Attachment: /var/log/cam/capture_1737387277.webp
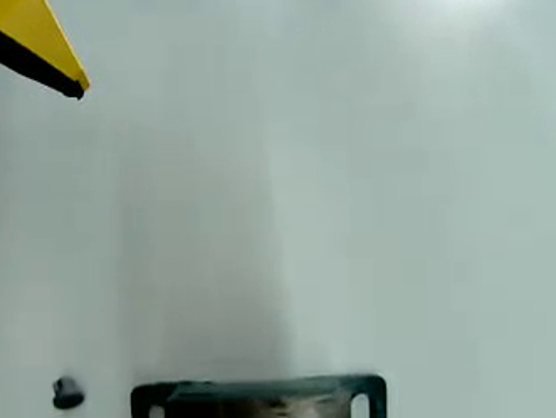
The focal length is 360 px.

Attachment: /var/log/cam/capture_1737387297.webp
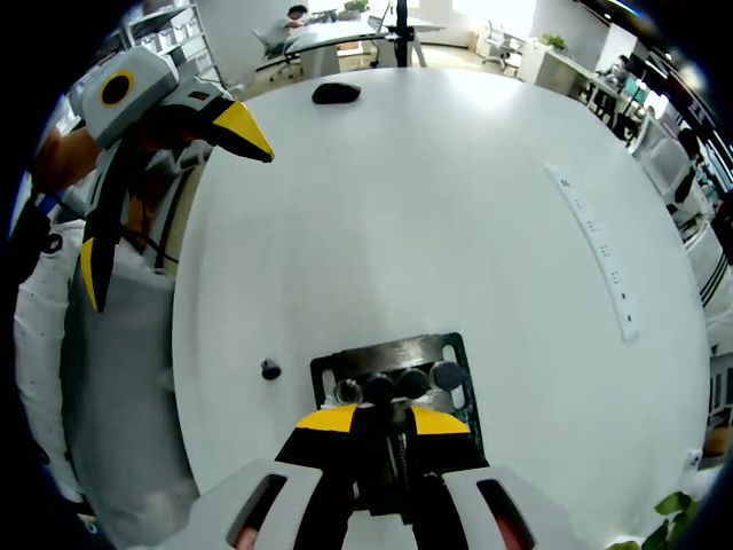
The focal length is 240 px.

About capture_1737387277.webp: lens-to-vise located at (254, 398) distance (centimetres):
12.5
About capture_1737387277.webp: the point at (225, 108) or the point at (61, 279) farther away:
point at (225, 108)
